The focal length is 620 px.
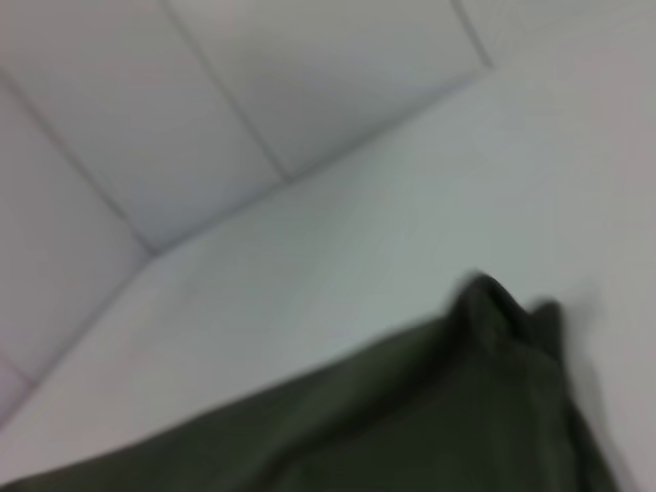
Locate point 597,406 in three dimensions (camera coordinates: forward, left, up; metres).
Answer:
(0.296, -0.124, -0.074)

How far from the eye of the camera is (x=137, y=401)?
0.66m

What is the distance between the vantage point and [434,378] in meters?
0.38

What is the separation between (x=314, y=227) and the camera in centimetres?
78.4

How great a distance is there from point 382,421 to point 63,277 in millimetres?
961

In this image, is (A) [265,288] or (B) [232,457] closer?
(B) [232,457]

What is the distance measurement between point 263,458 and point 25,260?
873 millimetres

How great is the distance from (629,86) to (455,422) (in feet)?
1.28

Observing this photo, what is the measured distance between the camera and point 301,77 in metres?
1.03

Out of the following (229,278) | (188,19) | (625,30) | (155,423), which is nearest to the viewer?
(155,423)

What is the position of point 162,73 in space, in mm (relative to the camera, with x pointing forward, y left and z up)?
(1093, 300, 307)

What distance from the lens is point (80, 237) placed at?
4.045 ft

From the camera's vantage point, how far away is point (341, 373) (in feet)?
1.48

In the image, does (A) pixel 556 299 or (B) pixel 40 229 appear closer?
(A) pixel 556 299

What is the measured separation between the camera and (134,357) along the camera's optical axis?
797 millimetres

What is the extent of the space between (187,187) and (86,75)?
26.4cm

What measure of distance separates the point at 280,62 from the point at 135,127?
327 millimetres

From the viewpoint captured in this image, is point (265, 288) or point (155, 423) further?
point (265, 288)

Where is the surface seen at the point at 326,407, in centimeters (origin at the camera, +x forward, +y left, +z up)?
(42.3, 0.5, -10.8)

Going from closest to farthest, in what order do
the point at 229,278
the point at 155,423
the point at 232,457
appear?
the point at 232,457
the point at 155,423
the point at 229,278

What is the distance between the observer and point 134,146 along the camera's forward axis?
3.920 feet

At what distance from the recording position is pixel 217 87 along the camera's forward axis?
1.08m

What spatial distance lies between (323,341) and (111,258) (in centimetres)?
88.3
